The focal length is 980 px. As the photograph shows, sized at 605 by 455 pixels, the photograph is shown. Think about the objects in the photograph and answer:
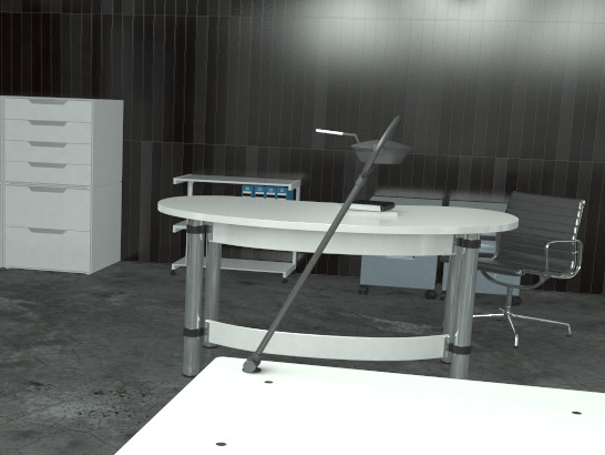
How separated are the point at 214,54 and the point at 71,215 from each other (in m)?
1.49

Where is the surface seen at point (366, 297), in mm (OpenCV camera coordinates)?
(399, 443, 6201)

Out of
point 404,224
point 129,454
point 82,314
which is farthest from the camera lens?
point 82,314

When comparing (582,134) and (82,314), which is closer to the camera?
(82,314)

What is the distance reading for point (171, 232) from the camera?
704 centimetres

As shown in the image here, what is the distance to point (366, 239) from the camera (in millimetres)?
3986

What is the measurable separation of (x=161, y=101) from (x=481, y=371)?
333cm

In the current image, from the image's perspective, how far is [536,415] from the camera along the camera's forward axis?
1861 millimetres

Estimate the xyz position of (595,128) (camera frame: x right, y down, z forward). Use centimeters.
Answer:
(189, -64, 649)

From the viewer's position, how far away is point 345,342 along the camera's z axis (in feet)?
13.3

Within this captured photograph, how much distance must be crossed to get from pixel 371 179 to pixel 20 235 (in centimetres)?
242

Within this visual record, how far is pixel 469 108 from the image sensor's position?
6601 mm

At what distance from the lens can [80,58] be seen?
6978mm

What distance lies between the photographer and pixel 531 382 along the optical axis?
14.7 feet

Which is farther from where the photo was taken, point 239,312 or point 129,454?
point 239,312

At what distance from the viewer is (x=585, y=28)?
643 cm

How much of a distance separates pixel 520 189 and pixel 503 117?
1.61ft

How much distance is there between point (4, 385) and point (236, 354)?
3.75 ft

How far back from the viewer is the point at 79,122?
6.41 meters

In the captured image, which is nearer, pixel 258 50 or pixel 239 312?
pixel 239 312

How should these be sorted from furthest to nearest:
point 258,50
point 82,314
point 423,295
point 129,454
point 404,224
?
point 258,50
point 423,295
point 82,314
point 404,224
point 129,454

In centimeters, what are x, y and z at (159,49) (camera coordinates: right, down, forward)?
(-101, -125, 688)

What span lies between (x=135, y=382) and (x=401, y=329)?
1.76 metres
